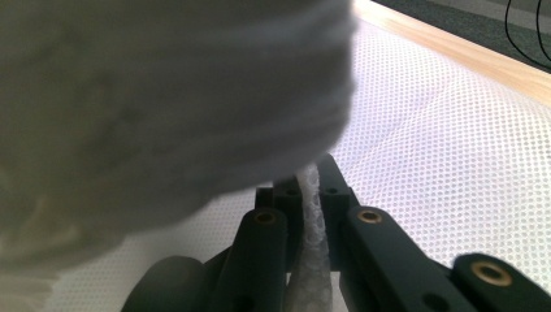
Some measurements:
### Find the distance between pixel [451, 138] and pixel [415, 152]. [cm] Use a full sentence.
The distance from pixel [451, 138] to pixel [415, 152] is 3.0 cm.

### distance from camera to pixel [536, 92] in cm? Use a full sentence.
Pixel [536, 92] lies at roughly 24.0 cm from the camera.

### If I'm looking through this camera, how far away is pixel [451, 138] in cm? Use a full sentence.
Pixel [451, 138] lies at roughly 21.6 cm from the camera.

### Is distance camera to pixel [330, 168] smaller than 20 cm? Write 1 for yes and 0 for no.
1

### Is pixel [415, 152] in front of pixel [474, 46], as seen from the camera? Write 1 for yes and 0 for no.
1

